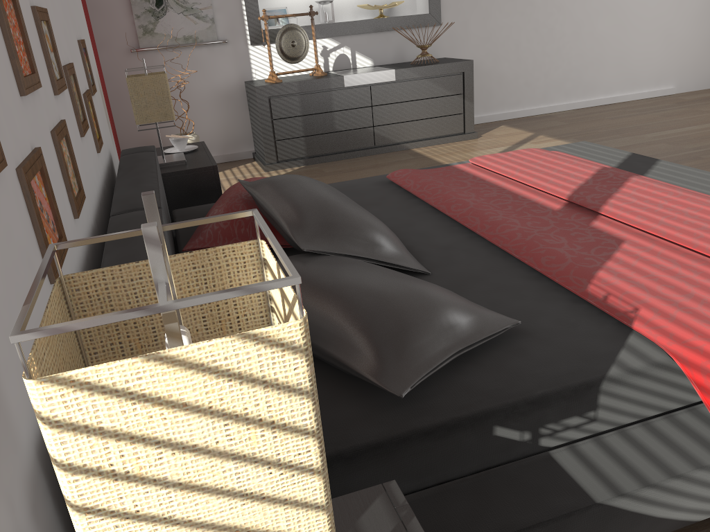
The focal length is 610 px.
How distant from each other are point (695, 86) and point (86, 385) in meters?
7.03

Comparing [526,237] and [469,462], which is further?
[526,237]

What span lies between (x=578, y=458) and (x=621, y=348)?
0.90 ft

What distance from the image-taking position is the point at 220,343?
0.40 m

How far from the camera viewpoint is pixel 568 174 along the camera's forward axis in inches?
95.9

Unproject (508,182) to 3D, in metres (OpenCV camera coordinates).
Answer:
(0.62, -0.34, 2.49)

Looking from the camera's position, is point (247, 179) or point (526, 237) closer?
point (526, 237)

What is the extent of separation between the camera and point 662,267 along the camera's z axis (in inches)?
64.0

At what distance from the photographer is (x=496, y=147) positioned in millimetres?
4606

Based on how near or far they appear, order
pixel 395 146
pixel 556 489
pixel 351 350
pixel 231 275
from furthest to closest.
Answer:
pixel 395 146, pixel 351 350, pixel 556 489, pixel 231 275

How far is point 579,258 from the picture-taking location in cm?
171

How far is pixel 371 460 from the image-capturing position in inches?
43.6

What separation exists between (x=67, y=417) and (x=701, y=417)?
129cm

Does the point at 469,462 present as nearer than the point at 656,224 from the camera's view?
Yes

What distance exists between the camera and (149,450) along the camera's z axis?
1.35 feet

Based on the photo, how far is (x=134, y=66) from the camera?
4.52m

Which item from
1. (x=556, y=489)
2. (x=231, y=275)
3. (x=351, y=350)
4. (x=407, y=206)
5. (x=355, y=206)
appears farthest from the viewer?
(x=407, y=206)

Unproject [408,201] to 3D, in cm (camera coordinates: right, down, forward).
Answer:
(22, -26, 247)

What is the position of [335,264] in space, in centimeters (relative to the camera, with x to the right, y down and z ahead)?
(-5, 0, 153)

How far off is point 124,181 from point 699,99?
5533mm

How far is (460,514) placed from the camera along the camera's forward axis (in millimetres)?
1096

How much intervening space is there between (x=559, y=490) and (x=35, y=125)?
121cm

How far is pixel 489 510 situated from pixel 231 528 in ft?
2.51
